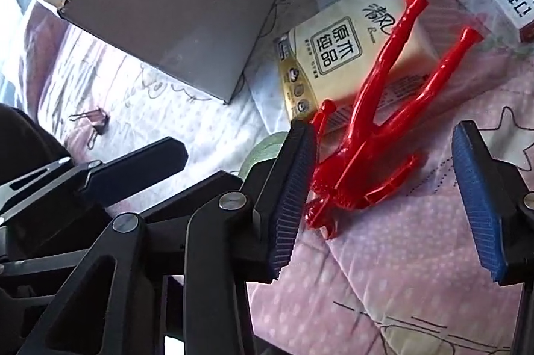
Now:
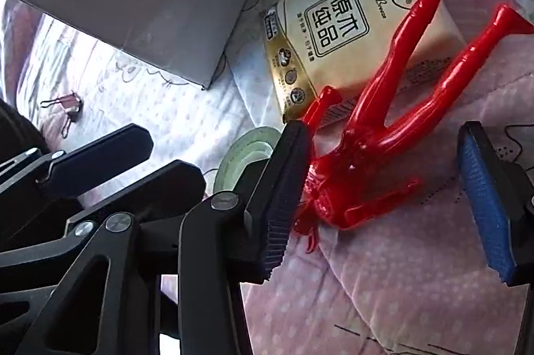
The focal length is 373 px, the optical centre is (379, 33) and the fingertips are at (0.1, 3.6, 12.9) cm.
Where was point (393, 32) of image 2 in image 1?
[379, 52]
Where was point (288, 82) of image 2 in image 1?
[296, 95]
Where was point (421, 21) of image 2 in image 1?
[399, 41]
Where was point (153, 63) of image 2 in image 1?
[182, 80]
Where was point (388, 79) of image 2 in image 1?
[375, 91]
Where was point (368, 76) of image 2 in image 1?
[361, 89]
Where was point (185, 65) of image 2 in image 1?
[209, 83]
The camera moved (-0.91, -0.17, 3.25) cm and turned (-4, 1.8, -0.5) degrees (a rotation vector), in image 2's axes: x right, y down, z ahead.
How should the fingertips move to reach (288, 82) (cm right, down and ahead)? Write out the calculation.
In image 1: (296, 95)
Lens distortion: too large to triangulate
Estimated depth ≈ 13.8 cm
Right of the camera = (x - centre x) × depth / focal length = (288 - 379) × 13.8 / 373 = -3.4 cm
Down from the camera = (y - centre y) × depth / focal length = (82 - 33) × 13.8 / 373 = 1.8 cm
From the fingertips = (right, down, depth) - fingertips = (-3.4, 1.8, 13.8) - (0.1, 3.6, 12.9) = (-3.5, -1.8, 0.9) cm
Would closing now pinch that exact spot? maybe
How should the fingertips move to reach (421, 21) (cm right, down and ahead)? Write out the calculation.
In image 1: (399, 41)
Lens distortion: small
With the camera's turn undone = (399, 41) rotated by (4, -1.8, 0.5) degrees = (387, 15)
Shift in x = 387 - 421 = -34 px
Pixels from centre = 387 - 379 = 8 px
Depth = (focal length × move right - pixels from centre × move ahead) / shift = (373 × (-0.91) - 8 × 3.25) / (-34) = (-339.43 - 26) / (-34) = -365.43 / (-34) = 10.7 cm
Right of the camera = (x - centre x) × depth / focal length = (421 - 379) × 10.7 / 373 = 1.2 cm
Down from the camera = (y - centre y) × depth / focal length = (21 - 33) × 10.7 / 373 = -0.3 cm
From the fingertips = (right, down, depth) - fingertips = (1.2, -0.3, 10.7) - (0.1, 3.6, 12.9) = (1.1, -3.9, -2.2) cm
Would closing now pinch that exact spot? no
